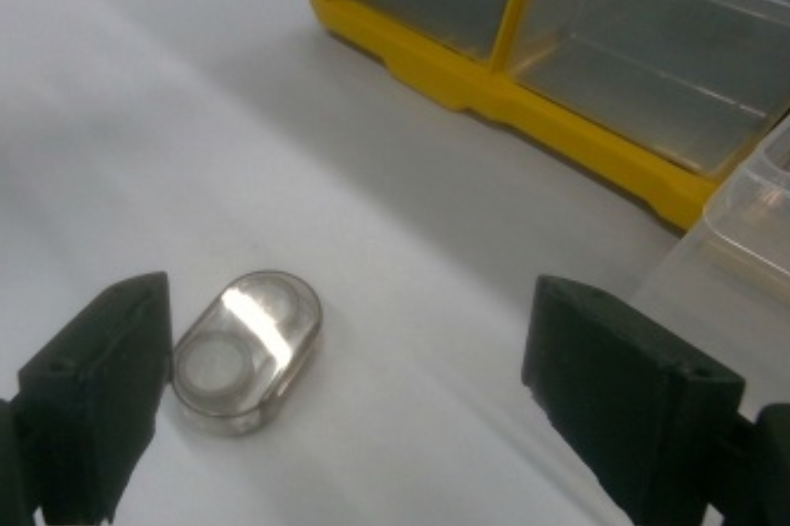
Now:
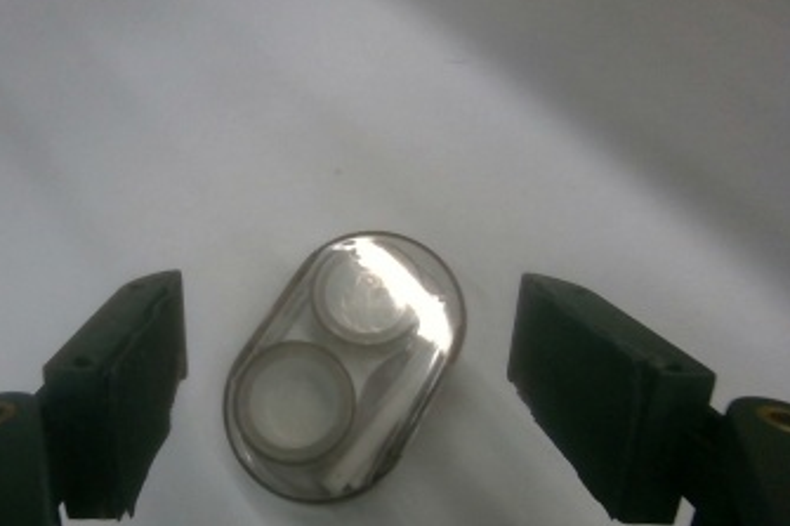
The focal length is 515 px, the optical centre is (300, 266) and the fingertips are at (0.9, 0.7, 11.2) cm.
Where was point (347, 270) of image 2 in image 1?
[252, 292]
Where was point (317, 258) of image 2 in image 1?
[234, 287]
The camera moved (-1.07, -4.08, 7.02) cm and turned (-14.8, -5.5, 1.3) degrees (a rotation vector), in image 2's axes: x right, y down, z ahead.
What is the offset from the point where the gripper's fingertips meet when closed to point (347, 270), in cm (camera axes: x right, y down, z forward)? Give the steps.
In image 1: (252, 292)
Lens distortion: small
Without the rotation = (252, 292) rotated by (14.8, 5.5, -1.3) degrees = (300, 158)
Parallax in y = 158 - 270 = -112 px
Pixels from centre = 158 - 266 = -108 px
Depth = (focal length * move down - pixels from centre * move ahead) / parallax = (515 * (-4.08) - (-108) * 7.02) / (-112) = (-2101.2 - (-758.16)) / (-112) = -1343.04 / (-112) = 12.0 cm
Right of the camera = (x - centre x) * depth / focal length = (347 - 300) * 12.0 / 515 = 1.1 cm
Down from the camera = (y - centre y) * depth / focal length = (270 - 266) * 12.0 / 515 = 0.1 cm
Offset = (right, down, depth) - fingertips = (1.1, 0.1, 12.0) - (0.9, 0.7, 11.2) = (0.2, -0.6, 0.8) cm
Between the fingers? maybe
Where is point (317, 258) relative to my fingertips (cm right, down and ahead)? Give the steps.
In image 1: (234, 287)
Lens distortion: small
Without the rotation = (234, 287) rotated by (14.8, 5.5, -1.3) degrees = (282, 153)
Parallax in y = 153 - 258 = -105 px
Pixels from centre = 153 - 266 = -113 px
Depth = (focal length * move down - pixels from centre * move ahead) / parallax = (515 * (-4.08) - (-113) * 7.02) / (-105) = (-2101.2 - (-793.26)) / (-105) = -1307.94 / (-105) = 12.5 cm
Right of the camera = (x - centre x) * depth / focal length = (317 - 300) * 12.5 / 515 = 0.4 cm
Down from the camera = (y - centre y) * depth / focal length = (258 - 266) * 12.5 / 515 = -0.2 cm
Offset = (right, down, depth) - fingertips = (0.4, -0.2, 12.5) - (0.9, 0.7, 11.2) = (-0.5, -0.9, 1.3) cm
Between the fingers? maybe
